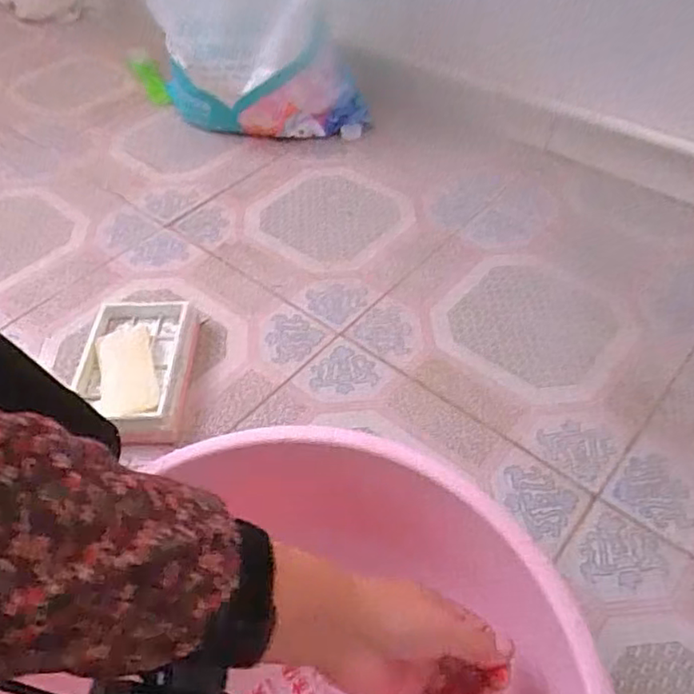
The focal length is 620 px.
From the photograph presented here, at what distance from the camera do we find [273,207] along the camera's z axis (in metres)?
0.838

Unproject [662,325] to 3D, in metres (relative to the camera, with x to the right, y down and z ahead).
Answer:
(0.337, -0.023, 0.665)

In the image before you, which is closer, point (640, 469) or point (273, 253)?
point (640, 469)

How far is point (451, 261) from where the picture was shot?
74.8 centimetres

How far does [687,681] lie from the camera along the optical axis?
45.5 cm

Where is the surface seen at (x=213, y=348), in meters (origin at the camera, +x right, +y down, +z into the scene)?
(-0.146, 0.001, 0.681)

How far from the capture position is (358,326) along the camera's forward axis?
2.243 ft

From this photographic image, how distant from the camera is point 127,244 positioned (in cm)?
79.1

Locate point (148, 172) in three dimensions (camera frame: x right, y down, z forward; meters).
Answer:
(-0.286, -0.251, 0.895)

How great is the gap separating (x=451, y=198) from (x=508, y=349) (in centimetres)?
26.4

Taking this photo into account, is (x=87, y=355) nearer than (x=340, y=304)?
Yes

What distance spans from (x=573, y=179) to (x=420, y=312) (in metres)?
0.330

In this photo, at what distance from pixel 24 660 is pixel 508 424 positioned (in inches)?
17.94

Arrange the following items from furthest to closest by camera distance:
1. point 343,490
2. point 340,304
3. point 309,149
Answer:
point 309,149 > point 340,304 > point 343,490

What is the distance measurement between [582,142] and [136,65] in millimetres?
759

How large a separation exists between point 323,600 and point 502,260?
20.32 inches

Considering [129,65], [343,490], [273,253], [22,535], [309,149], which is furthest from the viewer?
[129,65]

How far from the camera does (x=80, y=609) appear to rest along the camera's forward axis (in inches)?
9.39

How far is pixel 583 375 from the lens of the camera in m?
0.629

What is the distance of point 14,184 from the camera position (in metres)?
0.885

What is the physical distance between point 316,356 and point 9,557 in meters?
0.453

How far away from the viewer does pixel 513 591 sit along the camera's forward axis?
40.4 centimetres

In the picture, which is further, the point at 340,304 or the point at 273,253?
the point at 273,253
